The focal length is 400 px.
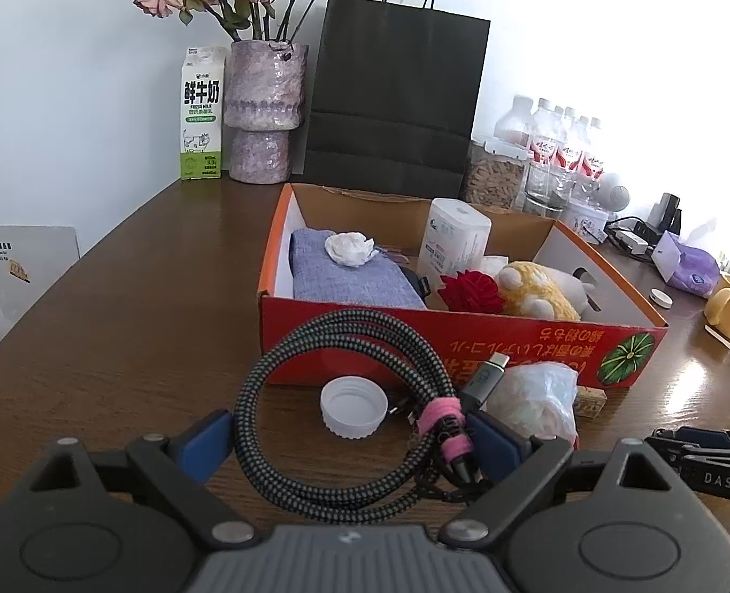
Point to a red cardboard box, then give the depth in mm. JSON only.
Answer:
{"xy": [462, 342], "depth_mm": 247}

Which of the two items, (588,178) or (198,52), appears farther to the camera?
(588,178)

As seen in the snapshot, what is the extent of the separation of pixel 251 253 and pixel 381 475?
0.951 feet

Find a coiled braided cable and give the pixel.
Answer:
(252, 415)

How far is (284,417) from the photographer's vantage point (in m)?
0.241

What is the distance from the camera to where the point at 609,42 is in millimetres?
566

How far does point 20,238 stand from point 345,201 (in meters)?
0.958

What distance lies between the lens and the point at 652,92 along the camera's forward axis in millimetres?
607

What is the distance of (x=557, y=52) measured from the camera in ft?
1.945

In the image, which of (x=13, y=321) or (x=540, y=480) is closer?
(x=540, y=480)

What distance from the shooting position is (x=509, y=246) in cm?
47.3

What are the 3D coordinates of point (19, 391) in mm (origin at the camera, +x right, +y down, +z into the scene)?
(-255, 66, 206)

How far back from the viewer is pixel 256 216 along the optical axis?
514mm

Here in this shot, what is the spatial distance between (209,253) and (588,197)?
2.270ft

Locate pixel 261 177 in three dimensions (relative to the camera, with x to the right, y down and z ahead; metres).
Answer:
(-0.170, -0.200, 0.629)

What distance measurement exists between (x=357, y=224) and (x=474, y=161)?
11.52 inches

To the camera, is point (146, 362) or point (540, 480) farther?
point (146, 362)

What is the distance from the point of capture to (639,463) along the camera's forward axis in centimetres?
7.4

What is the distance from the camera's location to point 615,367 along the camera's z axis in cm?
28.4
